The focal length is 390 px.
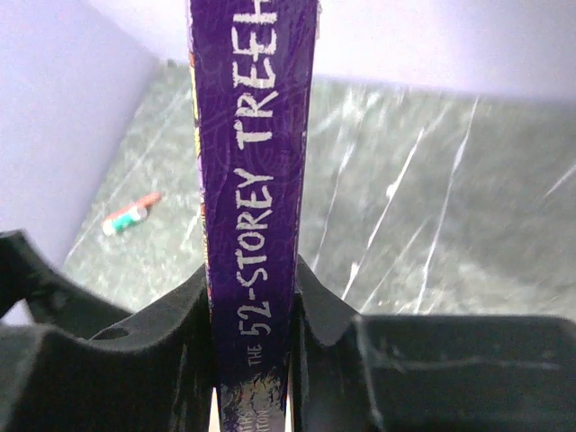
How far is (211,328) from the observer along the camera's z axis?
0.304ft

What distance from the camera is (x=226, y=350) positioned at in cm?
9.6

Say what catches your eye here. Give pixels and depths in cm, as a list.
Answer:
- purple book (248,180): 7.4 cm

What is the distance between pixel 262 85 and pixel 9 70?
0.643 meters

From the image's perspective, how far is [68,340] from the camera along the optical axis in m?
0.039

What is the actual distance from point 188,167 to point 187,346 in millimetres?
458

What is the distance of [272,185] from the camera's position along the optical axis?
2.94 inches

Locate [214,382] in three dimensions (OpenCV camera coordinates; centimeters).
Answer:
(-2.0, 4.5, 10.5)

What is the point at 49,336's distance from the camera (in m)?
0.036

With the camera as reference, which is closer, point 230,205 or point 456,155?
point 230,205

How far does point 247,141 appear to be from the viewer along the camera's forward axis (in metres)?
0.070

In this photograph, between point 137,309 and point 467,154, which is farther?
point 137,309

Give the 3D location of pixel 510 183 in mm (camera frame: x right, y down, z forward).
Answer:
(156, -23, 278)

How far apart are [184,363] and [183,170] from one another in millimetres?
471

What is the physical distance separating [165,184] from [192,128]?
0.087 m

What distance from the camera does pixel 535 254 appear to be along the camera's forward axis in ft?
0.844

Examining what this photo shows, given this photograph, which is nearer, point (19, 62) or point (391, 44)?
point (391, 44)

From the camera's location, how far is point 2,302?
0.821 ft
